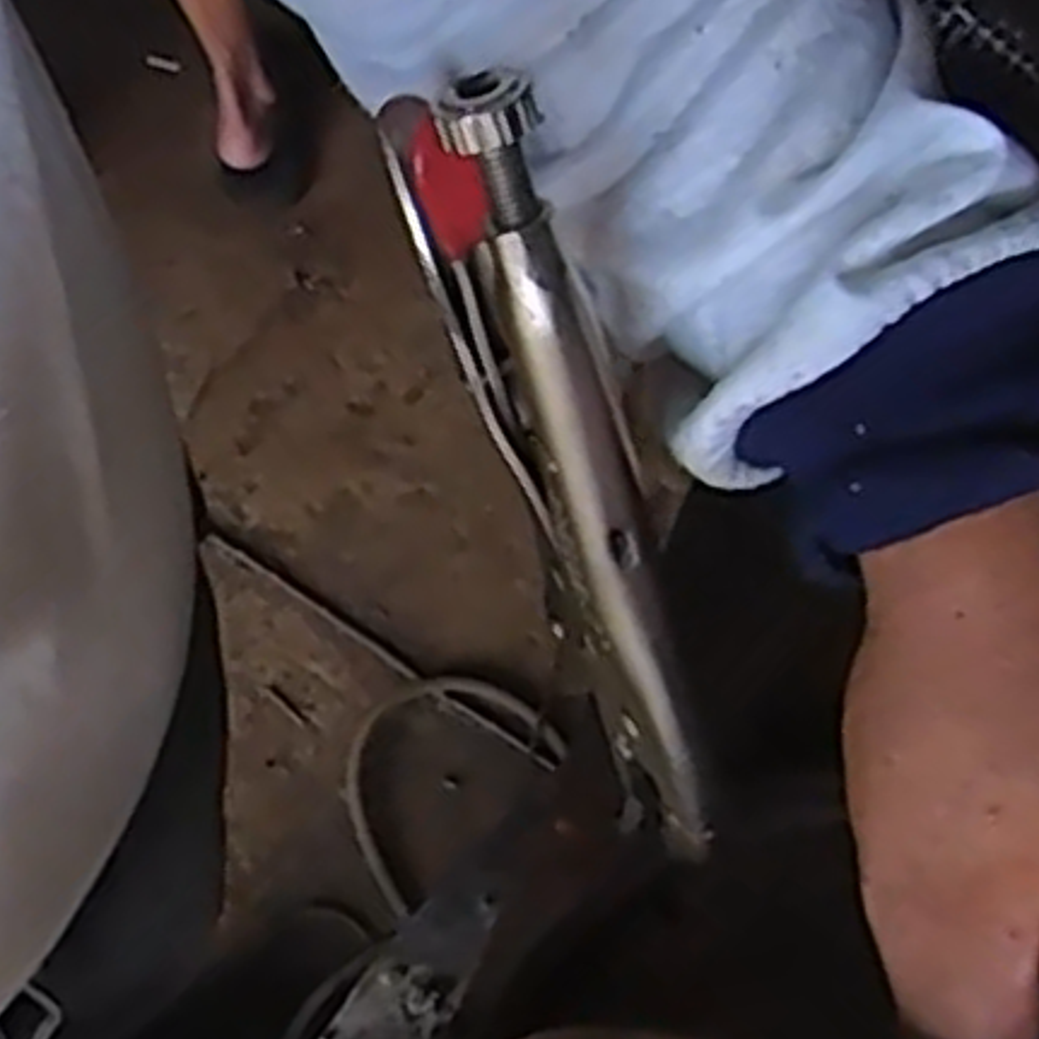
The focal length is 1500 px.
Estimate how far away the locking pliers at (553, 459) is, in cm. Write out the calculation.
Opposite edges: (449, 82), (677, 856)
Real size across the view ≈ 15.2 cm
Apparent size = sqrt((677 - 449)^2 + (856 - 82)^2) = 807 px
Depth = focal length * real size / apparent size = 1500 * 15.2 / 807 = 28.3 cm
